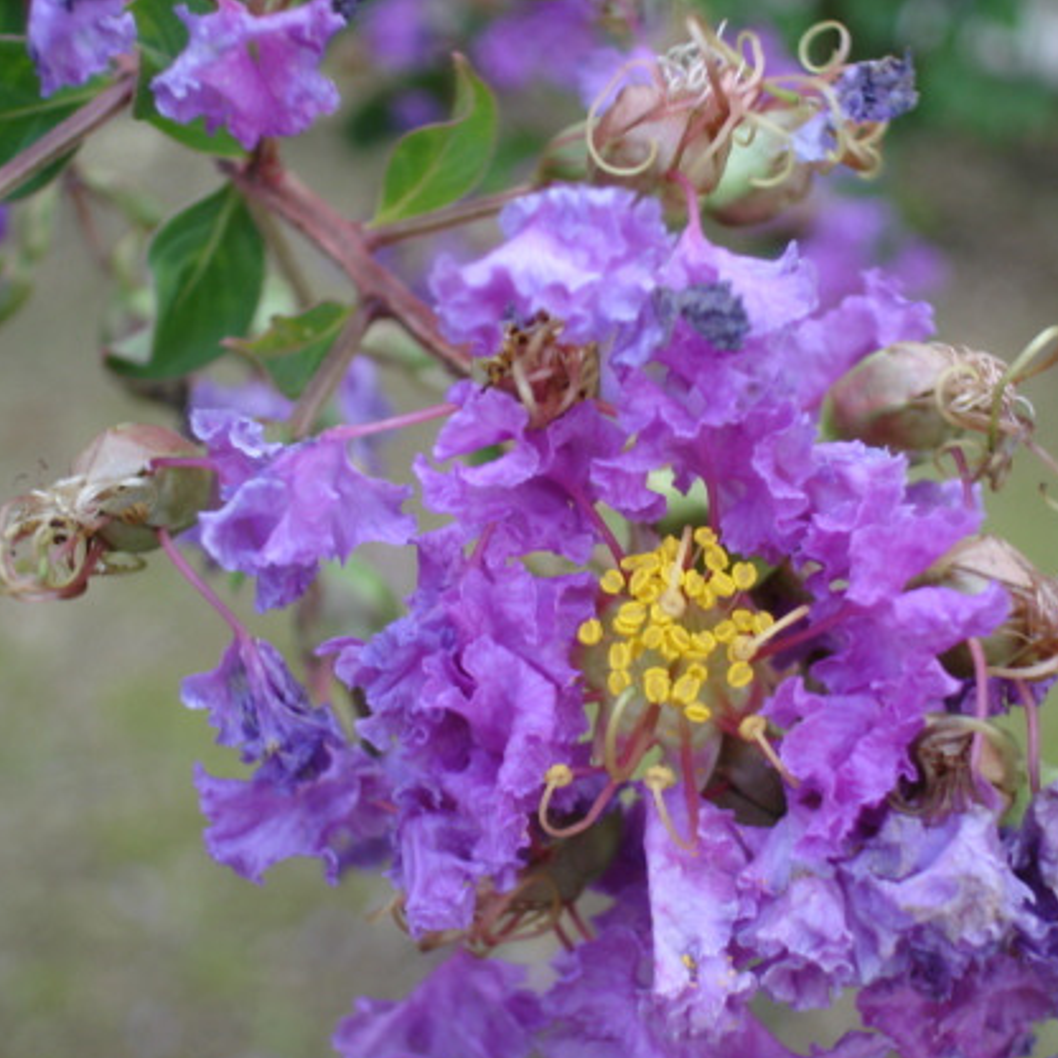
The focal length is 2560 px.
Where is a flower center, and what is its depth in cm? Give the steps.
Pixel: (675, 677)
Edge pixels: (588, 827), (713, 532)
Span in the image = sqrt((713 - 588)^2 + (827 - 532)^2) = 320 px
True span ≈ 2.0 cm
Distance from the camera = focal length * true span / span in the image = 2560 * 2.0 / 320 = 16.0 cm
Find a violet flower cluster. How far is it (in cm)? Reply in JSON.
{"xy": [682, 713], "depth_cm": 16.1}
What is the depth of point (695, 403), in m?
0.155
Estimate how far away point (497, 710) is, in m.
0.155
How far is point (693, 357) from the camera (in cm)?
15.5
